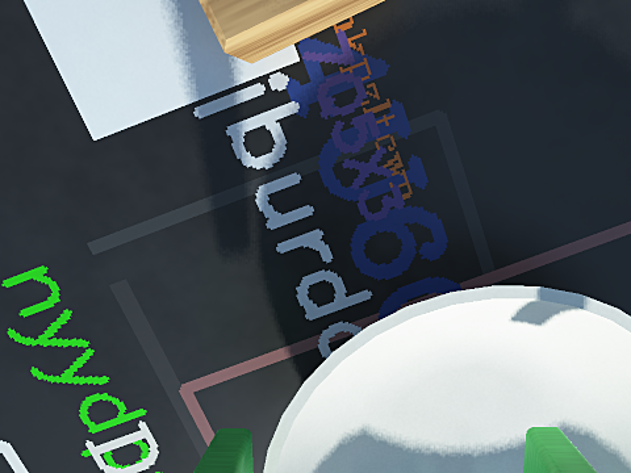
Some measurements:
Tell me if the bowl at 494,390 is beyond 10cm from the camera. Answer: yes
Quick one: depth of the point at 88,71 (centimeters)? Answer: ~12.9cm
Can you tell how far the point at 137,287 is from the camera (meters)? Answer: ~0.143m
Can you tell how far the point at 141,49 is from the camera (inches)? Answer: ~5.0in
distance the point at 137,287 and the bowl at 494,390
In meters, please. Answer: ~0.101m
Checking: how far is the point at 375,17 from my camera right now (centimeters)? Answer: ~12.5cm
